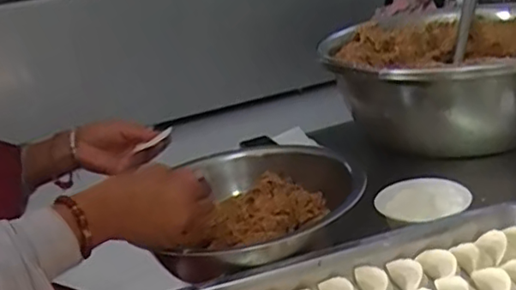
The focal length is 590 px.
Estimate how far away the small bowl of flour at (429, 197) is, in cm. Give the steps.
Opposite edges: (374, 206), (471, 193)
Actual span: about 12.0 cm
Span in the image = sqrt((471 - 374)^2 + (206 - 193)^2) = 98 px
Distance from the camera = focal length * actual span / span in the image = 590 * 12.0 / 98 = 72.2 cm
